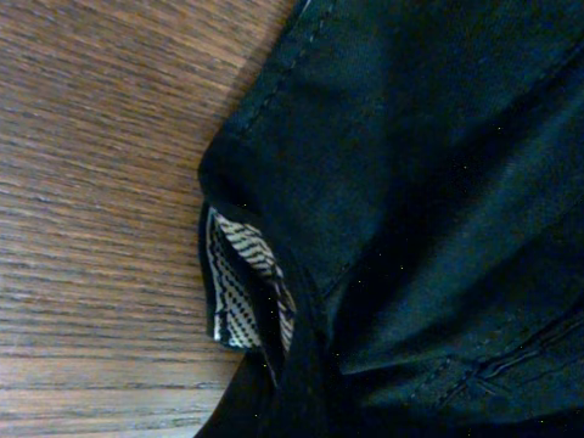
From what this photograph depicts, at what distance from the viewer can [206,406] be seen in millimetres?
98

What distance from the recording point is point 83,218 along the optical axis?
7.4 centimetres

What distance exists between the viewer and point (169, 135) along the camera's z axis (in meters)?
0.075

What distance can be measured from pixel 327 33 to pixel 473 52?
3.9cm

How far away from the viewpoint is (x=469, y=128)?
0.333ft

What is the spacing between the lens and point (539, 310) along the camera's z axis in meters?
0.136

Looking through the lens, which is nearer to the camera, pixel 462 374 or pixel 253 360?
pixel 253 360

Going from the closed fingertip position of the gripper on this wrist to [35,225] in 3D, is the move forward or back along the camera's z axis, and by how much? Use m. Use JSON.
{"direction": "back", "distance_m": 0.024}

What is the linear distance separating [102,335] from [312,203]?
0.175ft

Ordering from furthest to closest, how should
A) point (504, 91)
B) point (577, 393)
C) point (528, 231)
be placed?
point (577, 393), point (528, 231), point (504, 91)

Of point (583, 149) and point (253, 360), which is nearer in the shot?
point (253, 360)

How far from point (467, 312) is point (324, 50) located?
0.294 feet

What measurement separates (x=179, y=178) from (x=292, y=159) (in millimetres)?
25

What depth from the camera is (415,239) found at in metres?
0.105

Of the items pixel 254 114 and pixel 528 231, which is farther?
pixel 528 231

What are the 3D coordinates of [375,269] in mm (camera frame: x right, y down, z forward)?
(22, 13, 104)

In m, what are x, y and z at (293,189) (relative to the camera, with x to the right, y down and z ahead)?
(0.000, -0.007, 0.090)

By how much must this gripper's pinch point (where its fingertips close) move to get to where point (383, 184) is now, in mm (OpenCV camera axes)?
(24, -43, 3)

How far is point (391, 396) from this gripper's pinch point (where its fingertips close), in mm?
48

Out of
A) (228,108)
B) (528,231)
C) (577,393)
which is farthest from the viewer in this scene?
(577,393)

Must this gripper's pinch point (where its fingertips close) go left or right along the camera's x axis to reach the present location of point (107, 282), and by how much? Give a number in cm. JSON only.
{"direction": "left", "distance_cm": 3.6}

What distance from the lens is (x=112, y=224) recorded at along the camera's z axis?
0.076 meters

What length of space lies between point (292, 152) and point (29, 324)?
0.063 meters

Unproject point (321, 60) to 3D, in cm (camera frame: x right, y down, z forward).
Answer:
(0.6, -3.3, 8.1)

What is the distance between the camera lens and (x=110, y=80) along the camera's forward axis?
68 millimetres

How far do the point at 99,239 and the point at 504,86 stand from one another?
102 millimetres

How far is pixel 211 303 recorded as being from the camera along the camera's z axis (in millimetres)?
87
